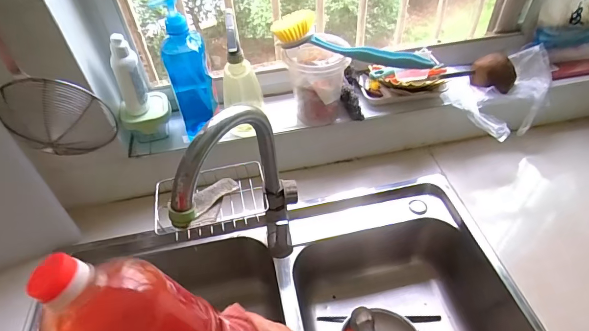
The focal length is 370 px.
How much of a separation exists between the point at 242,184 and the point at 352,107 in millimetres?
267

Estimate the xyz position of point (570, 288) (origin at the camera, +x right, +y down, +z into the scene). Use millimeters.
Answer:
(465, 207, 623)

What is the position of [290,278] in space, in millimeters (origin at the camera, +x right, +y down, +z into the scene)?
(-8, 204, 668)

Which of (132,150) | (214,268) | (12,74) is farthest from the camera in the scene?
(214,268)

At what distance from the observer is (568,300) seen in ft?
2.037

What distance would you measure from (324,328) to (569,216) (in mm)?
831

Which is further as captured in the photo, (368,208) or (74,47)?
(368,208)

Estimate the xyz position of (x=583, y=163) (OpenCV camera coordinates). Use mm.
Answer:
(742, -6, 950)

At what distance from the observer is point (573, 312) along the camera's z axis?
2.006 ft

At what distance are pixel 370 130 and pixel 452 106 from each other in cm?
17.2

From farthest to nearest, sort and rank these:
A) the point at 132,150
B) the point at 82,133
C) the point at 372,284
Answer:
the point at 372,284
the point at 132,150
the point at 82,133

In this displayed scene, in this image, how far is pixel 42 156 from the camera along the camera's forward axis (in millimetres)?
625

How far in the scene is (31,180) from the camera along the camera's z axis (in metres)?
0.640

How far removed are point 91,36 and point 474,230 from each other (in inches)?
30.15

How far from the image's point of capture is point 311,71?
0.664 metres

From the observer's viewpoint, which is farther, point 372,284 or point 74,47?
point 372,284

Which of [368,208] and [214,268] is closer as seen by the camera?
[368,208]

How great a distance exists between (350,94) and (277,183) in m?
0.256

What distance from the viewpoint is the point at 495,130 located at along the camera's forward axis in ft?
2.332

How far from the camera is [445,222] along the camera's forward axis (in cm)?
71.5

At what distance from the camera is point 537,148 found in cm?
101.8

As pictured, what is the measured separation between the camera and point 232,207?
0.633m

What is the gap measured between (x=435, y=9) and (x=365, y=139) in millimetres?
495
